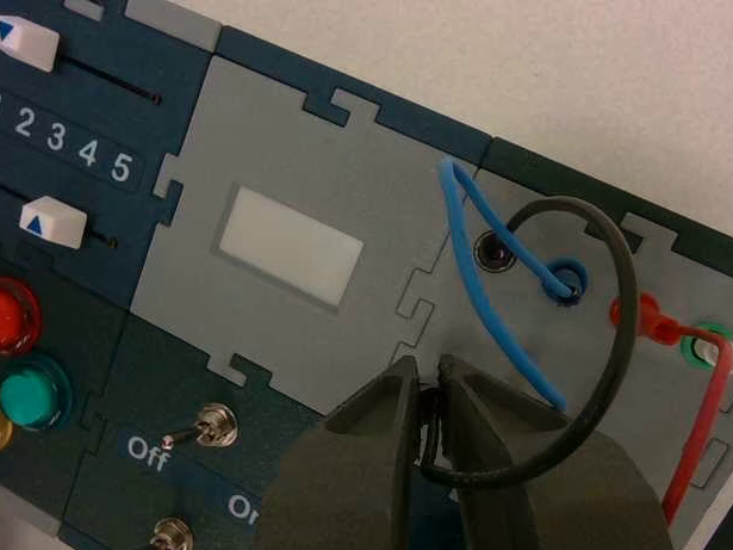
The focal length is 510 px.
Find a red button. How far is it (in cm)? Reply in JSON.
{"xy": [1, 309], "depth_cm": 19.4}
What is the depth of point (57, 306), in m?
0.197
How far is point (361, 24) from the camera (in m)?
0.227
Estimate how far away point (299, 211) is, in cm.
17.2
